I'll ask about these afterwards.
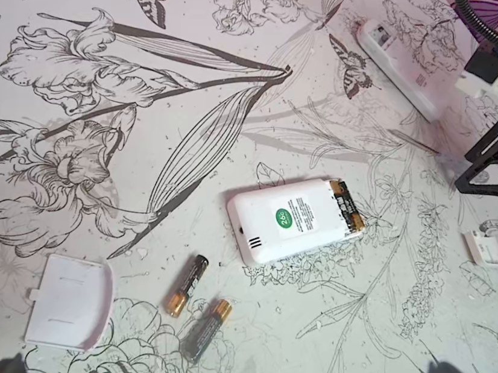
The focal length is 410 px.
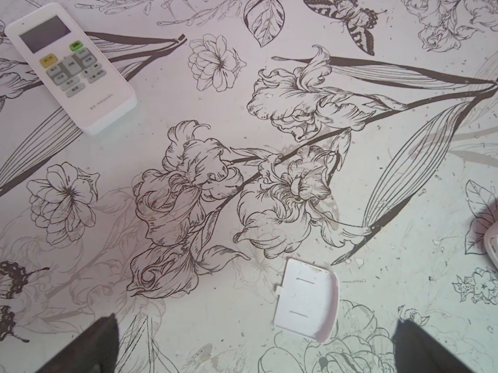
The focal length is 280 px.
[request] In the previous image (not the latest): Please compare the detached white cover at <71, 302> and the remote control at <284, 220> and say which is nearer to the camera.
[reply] the detached white cover
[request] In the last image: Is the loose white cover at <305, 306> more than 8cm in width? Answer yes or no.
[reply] no
